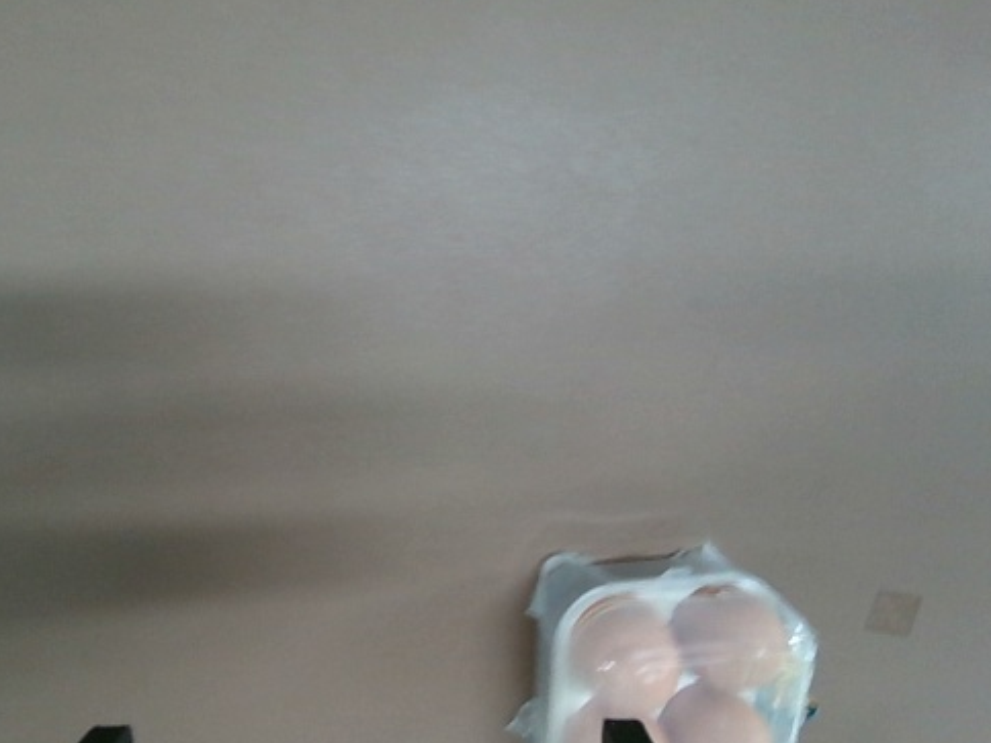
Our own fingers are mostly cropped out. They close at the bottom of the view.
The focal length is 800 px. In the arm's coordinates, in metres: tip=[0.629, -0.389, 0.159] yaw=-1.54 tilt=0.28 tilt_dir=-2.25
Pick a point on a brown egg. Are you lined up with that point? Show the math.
Brown egg: pixel (623, 645)
Where the gripper would land: (309, 488)
Error right in the image ≈ 0.115 m
Error up in the image ≈ -0.059 m
Image right, in the arm's axes = (cos(yaw), sin(yaw)) = (cos(-1.54), sin(-1.54)) = (0.031, -1.000)
Image up, in the arm's axes = (-sin(yaw), cos(yaw)) = (1.000, 0.031)
Move = error right · image right + error up · image up = 0.115 · (0.031, -1.000) + (-0.059) · (1.000, 0.031) = (-0.055, -0.117) m
New position = tip + move = (0.629, -0.389) + (-0.055, -0.117) = (0.574, -0.506) m
Distance to move = √((-0.055)² + (-0.117)²) = 0.129 m
Lined up (within 0.02 m)? 0.129 ≥ 0.02, so no
